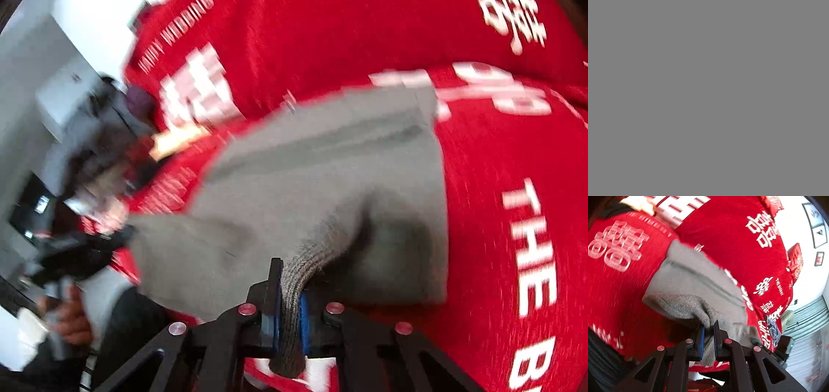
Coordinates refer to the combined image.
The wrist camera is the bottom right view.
The estimated depth of pixel (x=633, y=321) from the camera is 0.117m.
Comparing pixel (x=770, y=296) with pixel (x=776, y=311), the nearer to the camera is pixel (x=770, y=296).
Judging by eye, pixel (x=715, y=230) is 0.350m from the camera.
Between pixel (x=778, y=300) and pixel (x=703, y=271), the one more in the foreground is pixel (x=703, y=271).
The estimated depth of pixel (x=773, y=296) from the camera is 0.786m.
From pixel (x=773, y=296) to pixel (x=715, y=230) it is 0.823m.
